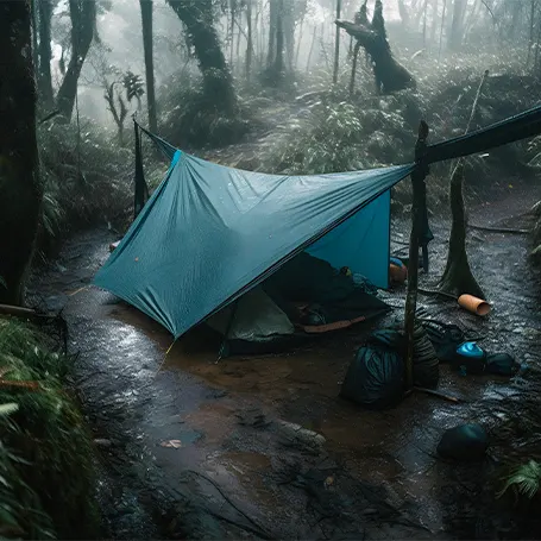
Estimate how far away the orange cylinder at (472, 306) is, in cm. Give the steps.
Endpoints: (457, 298), (489, 311)
Actual span ≈ 43.1 cm
Span in the image = √((489 − 457)² + (311 − 298)²) = 35 px
Focal length ≈ 530 px
Depth = focal length × actual span / span in the image = 530 × 43.1 / 35 = 652.7 cm
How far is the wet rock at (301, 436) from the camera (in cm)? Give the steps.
Endpoints: (277, 427), (325, 442)
Actual span ≈ 39.7 cm
Span in the image = √((325 − 277)² + (442 − 427)²) = 50 px
Depth = focal length × actual span / span in the image = 530 × 39.7 / 50 = 420.8 cm
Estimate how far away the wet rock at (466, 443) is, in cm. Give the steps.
Endpoints: (437, 443), (489, 443)
Actual span ≈ 37.3 cm
Span in the image = 489 − 437 = 52 px
Depth = focal length × actual span / span in the image = 530 × 37.3 / 52 = 380.2 cm
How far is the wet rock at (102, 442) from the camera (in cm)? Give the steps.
Endpoints: (93, 440), (112, 443)
Actual span ≈ 13.8 cm
Span in the image = √((112 − 93)² + (443 − 440)²) = 19 px
Depth = focal length × actual span / span in the image = 530 × 13.8 / 19 = 384.9 cm
